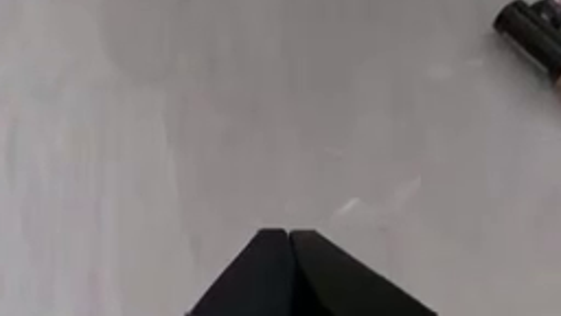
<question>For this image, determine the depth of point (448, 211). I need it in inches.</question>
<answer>9 inches</answer>
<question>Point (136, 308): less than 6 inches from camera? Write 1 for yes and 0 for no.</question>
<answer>0</answer>
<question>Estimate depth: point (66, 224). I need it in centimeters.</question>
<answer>21 centimeters</answer>
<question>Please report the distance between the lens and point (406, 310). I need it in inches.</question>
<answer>3 inches</answer>
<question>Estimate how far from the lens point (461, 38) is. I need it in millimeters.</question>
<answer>270 millimeters</answer>
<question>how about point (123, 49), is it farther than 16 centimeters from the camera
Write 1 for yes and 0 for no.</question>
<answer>1</answer>
